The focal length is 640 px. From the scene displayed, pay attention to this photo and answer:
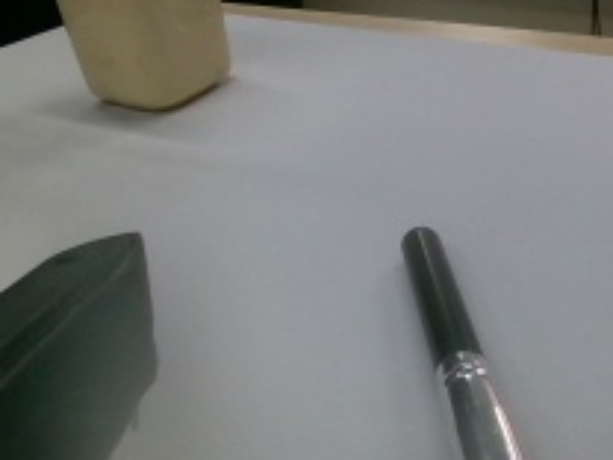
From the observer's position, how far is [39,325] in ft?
0.234

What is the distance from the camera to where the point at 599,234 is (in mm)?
256

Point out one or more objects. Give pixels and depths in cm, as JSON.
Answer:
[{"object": "long black-and-silver makeup brush", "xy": [458, 358], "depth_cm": 19.5}]

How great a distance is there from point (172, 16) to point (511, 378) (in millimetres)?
318

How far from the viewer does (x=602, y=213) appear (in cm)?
26.7

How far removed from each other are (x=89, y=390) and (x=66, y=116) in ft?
1.368

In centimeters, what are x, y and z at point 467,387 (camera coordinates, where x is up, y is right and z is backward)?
(-4.6, 4.7, -18.5)

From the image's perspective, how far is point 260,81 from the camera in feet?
1.538

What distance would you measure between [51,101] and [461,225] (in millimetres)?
340

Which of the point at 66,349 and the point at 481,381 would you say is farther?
the point at 481,381

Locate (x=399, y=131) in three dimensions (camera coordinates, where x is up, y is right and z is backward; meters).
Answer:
(0.057, 0.054, -0.367)

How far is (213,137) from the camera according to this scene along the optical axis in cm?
39.9

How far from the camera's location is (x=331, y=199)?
0.316 m

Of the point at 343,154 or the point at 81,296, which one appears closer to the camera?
the point at 81,296

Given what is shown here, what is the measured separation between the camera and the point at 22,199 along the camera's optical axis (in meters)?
0.366

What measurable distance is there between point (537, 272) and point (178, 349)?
14.0 centimetres

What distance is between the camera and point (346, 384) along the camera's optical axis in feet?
0.706

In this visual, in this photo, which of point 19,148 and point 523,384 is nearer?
point 523,384
